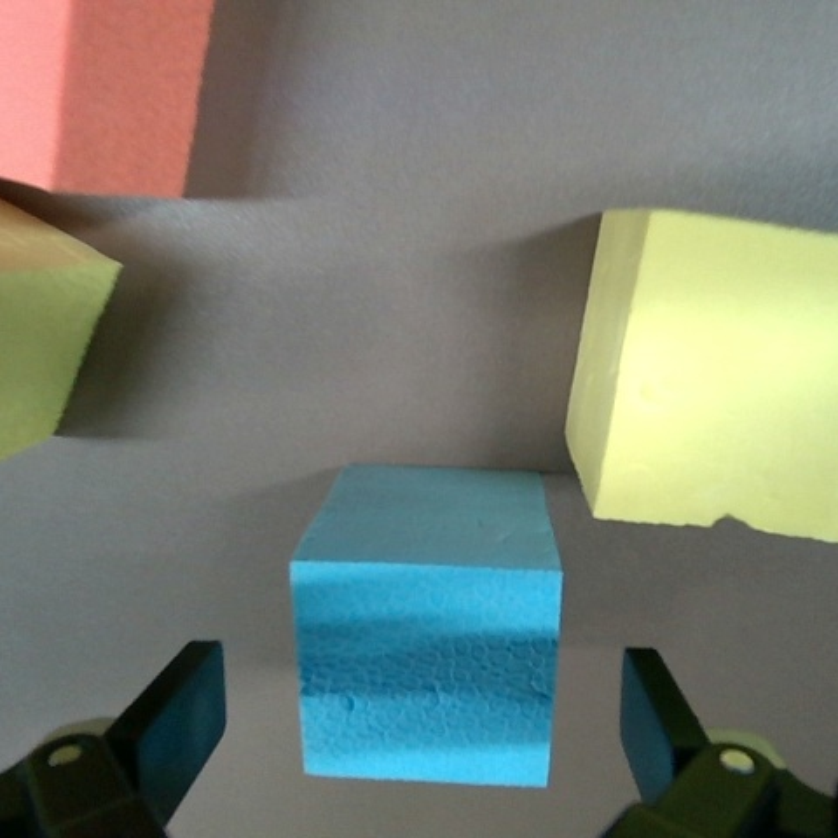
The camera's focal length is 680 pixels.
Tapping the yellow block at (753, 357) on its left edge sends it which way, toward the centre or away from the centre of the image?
away from the centre
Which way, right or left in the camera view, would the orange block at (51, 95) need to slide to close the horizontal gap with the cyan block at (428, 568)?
right
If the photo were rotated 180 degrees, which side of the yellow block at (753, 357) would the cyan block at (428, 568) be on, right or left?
right
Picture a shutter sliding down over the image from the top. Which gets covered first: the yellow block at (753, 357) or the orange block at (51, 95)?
the orange block
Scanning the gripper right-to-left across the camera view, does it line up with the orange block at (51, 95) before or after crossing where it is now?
after
